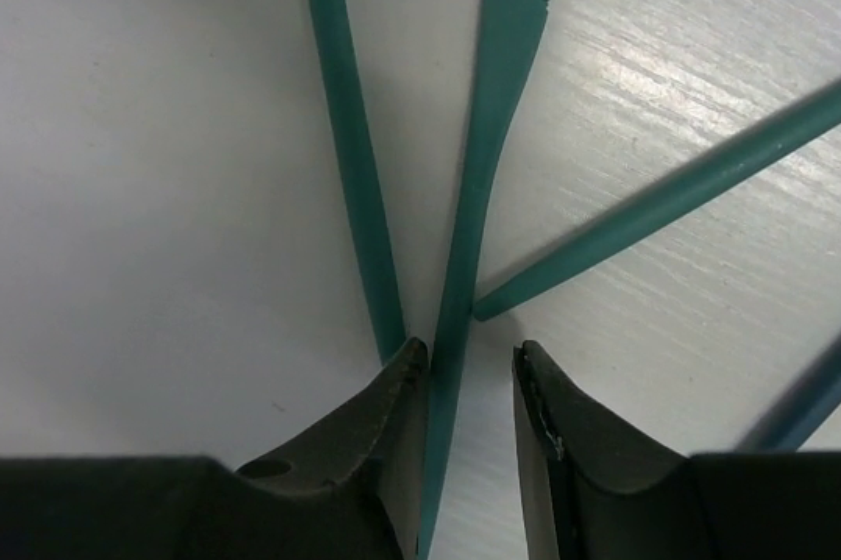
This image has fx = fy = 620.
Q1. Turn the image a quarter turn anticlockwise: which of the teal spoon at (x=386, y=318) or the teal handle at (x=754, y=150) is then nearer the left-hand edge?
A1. the teal handle

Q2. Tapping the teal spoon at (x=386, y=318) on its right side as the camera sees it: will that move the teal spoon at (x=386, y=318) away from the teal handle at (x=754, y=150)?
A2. yes

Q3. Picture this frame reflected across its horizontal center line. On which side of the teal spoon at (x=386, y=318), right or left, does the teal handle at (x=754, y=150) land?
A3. right

